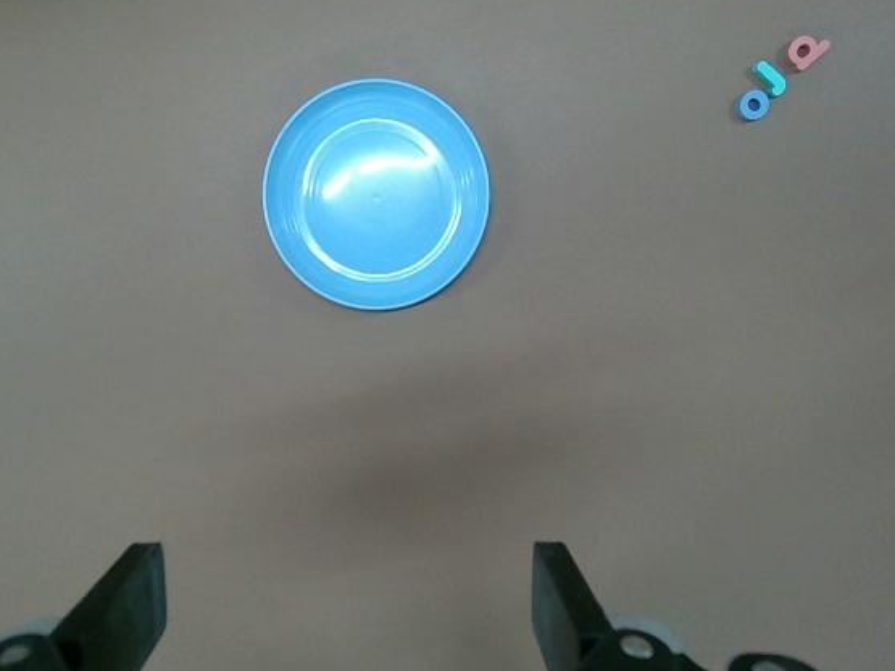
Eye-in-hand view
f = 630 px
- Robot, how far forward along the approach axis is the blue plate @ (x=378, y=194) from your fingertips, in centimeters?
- 40.8cm.
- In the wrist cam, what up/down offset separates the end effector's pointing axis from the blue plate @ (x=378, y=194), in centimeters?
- 13.9cm up.
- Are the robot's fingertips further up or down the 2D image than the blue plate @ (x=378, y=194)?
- Down.
